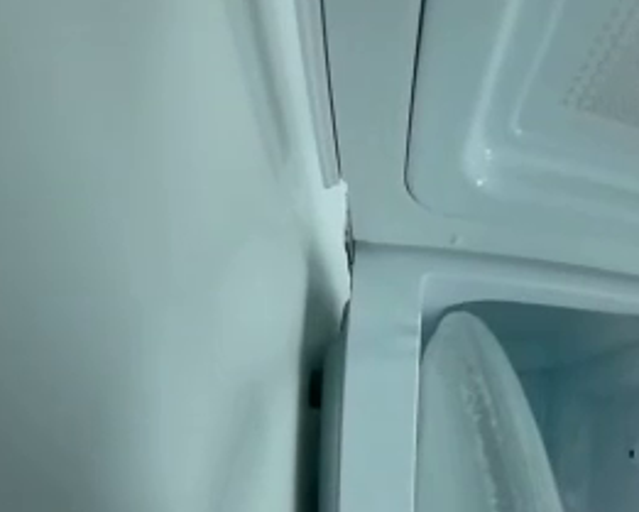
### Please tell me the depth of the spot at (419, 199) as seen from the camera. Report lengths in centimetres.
The depth is 11.9 centimetres.

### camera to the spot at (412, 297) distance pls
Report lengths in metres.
About 0.141 metres from the camera.

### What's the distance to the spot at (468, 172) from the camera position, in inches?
Its depth is about 4.1 inches.

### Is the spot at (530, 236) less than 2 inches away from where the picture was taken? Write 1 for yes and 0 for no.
0

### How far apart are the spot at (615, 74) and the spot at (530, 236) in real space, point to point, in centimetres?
About 6.2 centimetres.

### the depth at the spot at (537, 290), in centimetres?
13.8 centimetres from the camera.

